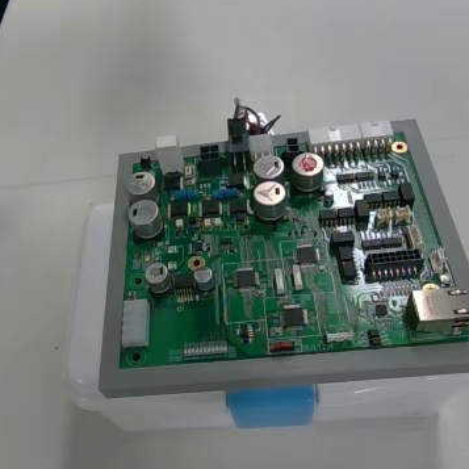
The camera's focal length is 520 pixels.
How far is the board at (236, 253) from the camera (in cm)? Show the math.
Actual span ≈ 17.1 cm
Opposite edges: (124, 263), (437, 237)
Apparent span = sqrt((437 - 124)^2 + (263 - 237)^2) = 314 px
Depth = focal length * actual span / apparent span = 520 * 17.1 / 314 = 28.3 cm
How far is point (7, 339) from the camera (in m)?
0.442
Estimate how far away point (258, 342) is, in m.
0.256
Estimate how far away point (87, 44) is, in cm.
68.6
